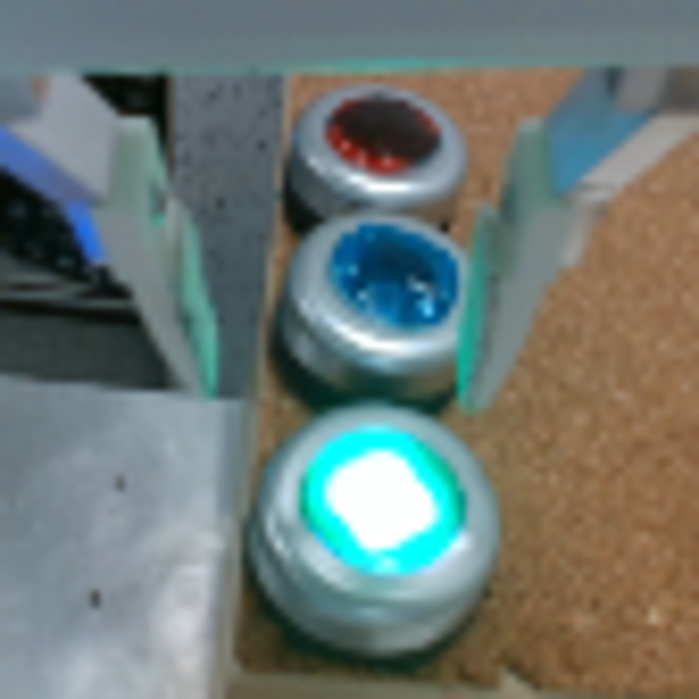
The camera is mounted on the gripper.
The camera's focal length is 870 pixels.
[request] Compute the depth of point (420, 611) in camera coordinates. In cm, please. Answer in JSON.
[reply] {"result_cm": 22.3}
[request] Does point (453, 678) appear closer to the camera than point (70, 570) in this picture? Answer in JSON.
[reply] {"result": true}
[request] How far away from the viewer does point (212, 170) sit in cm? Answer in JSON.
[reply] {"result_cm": 122.8}
